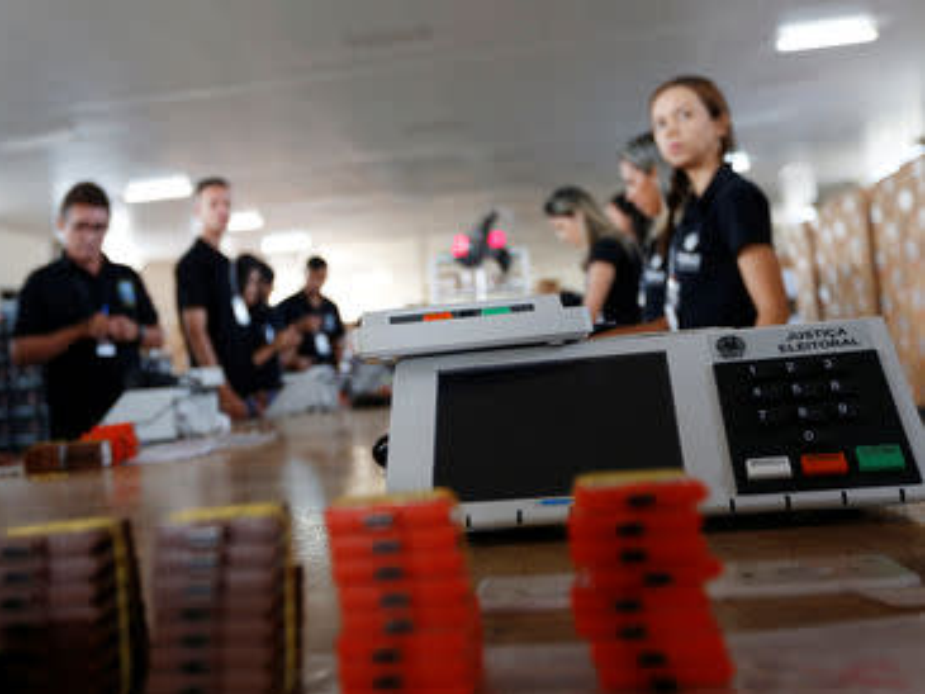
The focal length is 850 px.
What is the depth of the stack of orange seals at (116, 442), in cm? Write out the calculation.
Opposite edges: (82, 439), (139, 440)
Actual size: about 11.4 cm
Size in the image = sqrt((139 - 82)^2 + (440 - 439)^2) = 57 px
Depth = focal length * actual size / size in the image = 850 * 11.4 / 57 = 170.0 cm
